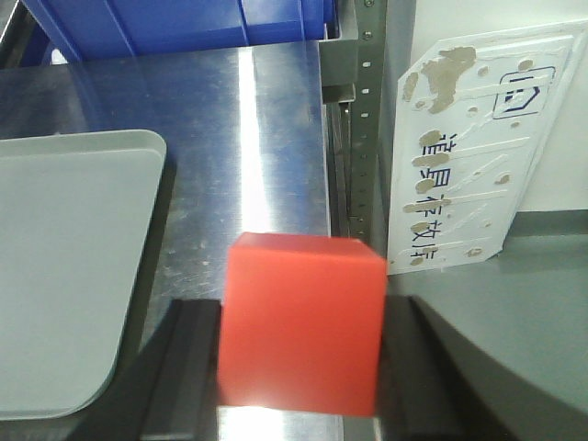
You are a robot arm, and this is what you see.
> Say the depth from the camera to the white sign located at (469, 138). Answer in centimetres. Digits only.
85.4
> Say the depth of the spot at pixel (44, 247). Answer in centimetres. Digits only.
35.2
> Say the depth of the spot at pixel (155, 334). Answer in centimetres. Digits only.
9.7
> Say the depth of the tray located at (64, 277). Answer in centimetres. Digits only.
33.3
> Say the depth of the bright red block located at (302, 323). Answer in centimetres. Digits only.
9.4
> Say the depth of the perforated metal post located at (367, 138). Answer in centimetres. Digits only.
78.6
